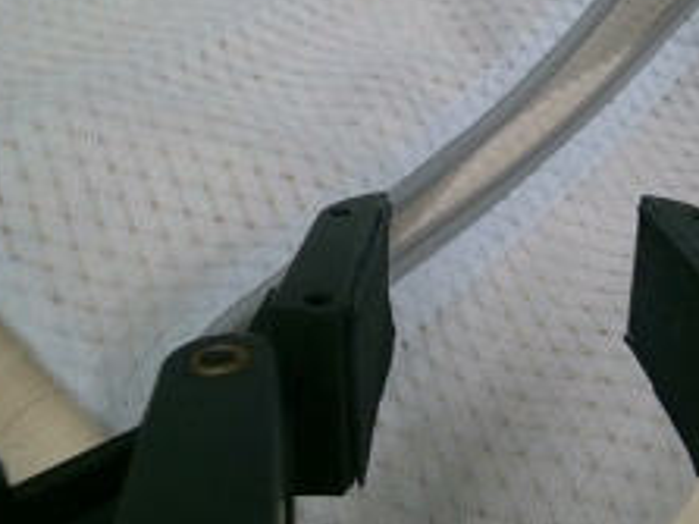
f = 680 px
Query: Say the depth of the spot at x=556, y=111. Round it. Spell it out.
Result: Eighteen centimetres.
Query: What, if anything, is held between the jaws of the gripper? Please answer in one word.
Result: Nothing
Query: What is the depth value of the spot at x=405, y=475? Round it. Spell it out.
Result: Thirteen centimetres.
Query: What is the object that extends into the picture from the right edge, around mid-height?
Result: It is one of the dark jaws of the gripper.
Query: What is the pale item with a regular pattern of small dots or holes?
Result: It is a piece of whitish, mesh-like fabric.
